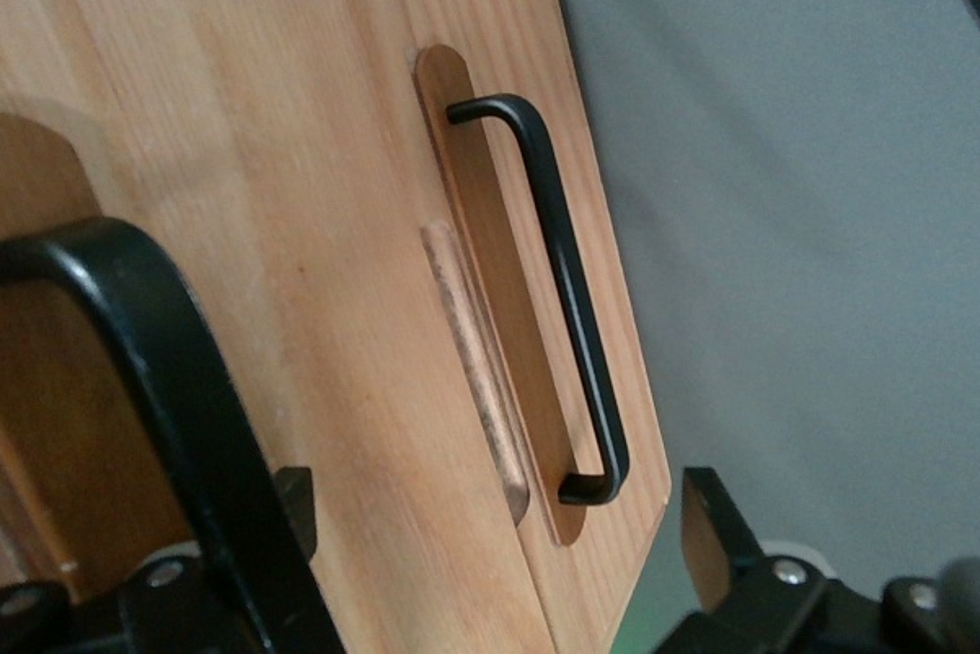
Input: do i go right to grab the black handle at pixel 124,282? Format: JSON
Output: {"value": false}
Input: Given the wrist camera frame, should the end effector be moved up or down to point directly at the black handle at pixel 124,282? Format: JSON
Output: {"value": "up"}
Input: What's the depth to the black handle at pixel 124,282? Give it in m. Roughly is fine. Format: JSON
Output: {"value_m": 0.09}
